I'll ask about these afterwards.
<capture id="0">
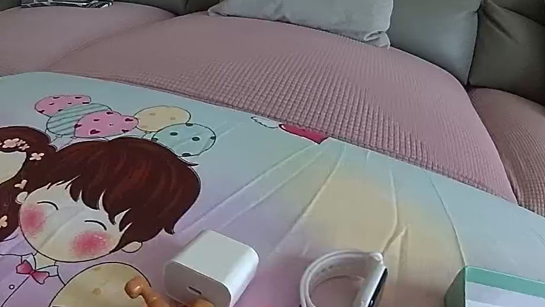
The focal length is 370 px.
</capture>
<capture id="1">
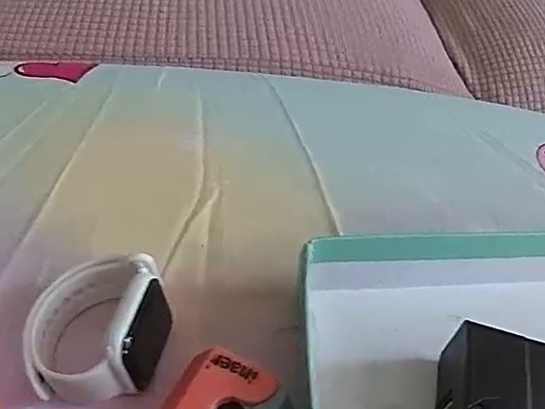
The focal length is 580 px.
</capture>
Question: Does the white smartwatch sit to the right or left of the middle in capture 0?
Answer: Right

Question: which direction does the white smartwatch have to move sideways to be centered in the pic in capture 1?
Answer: Right

